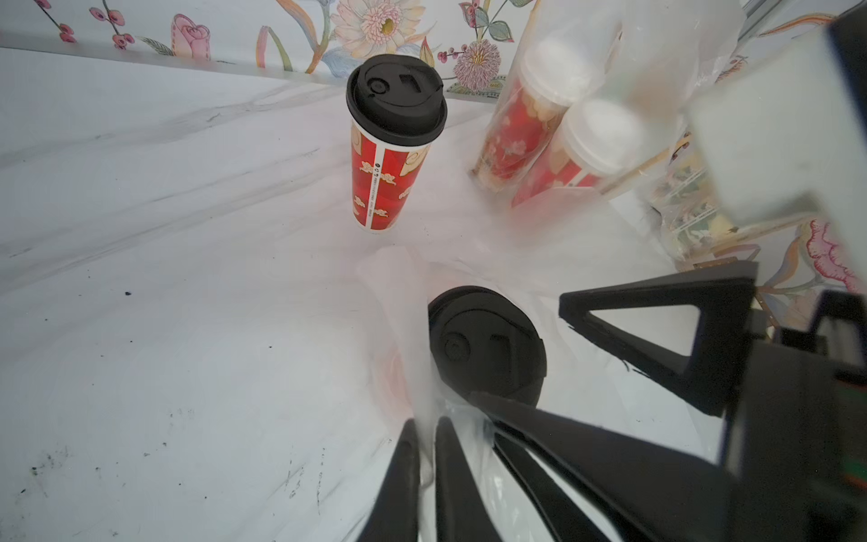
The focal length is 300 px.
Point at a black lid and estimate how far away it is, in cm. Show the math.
Pixel: (395, 100)
Endpoints: (347, 100), (445, 100)
Size in the image = 445 - 347 = 98 px
Physical size ≈ 8.0 cm
Depth = focal length × physical size / size in the image = 300 × 8.0 / 98 = 24.5 cm
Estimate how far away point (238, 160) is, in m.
0.38
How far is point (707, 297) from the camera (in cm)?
11.4
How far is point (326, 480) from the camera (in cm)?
28.2
